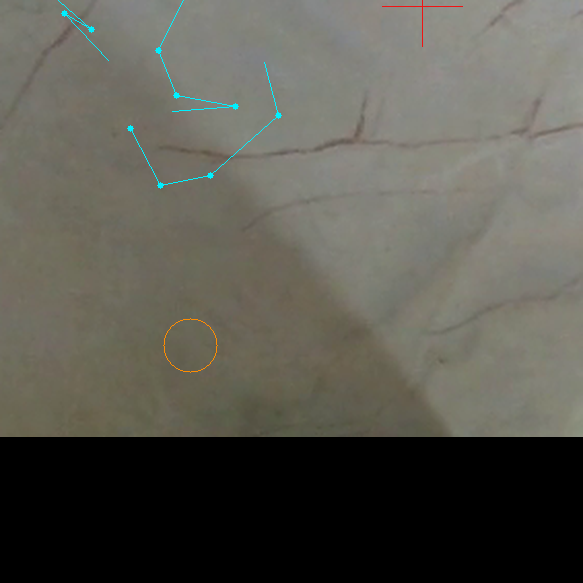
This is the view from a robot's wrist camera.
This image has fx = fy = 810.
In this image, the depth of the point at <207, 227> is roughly 71 mm.
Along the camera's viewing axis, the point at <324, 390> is 80 mm out.
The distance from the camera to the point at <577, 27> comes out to 66 mm.
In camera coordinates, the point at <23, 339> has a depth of 75 mm.
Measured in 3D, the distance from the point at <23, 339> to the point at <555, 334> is 51 mm.
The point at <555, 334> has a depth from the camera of 79 mm.
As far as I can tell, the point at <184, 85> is 66 mm from the camera.
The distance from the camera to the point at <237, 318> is 76 mm.
